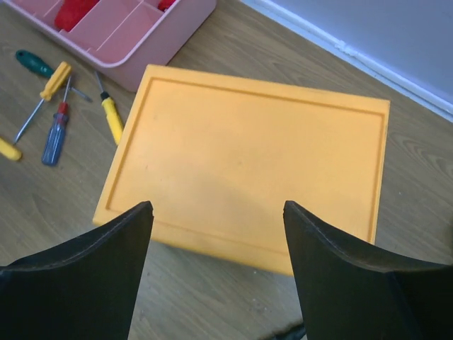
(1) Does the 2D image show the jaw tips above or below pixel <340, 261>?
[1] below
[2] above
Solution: 2
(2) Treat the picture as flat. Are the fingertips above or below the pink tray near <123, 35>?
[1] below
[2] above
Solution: 1
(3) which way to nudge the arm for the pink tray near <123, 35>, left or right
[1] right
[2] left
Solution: 2
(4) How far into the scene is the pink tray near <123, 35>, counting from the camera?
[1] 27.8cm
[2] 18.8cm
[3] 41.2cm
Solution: 3
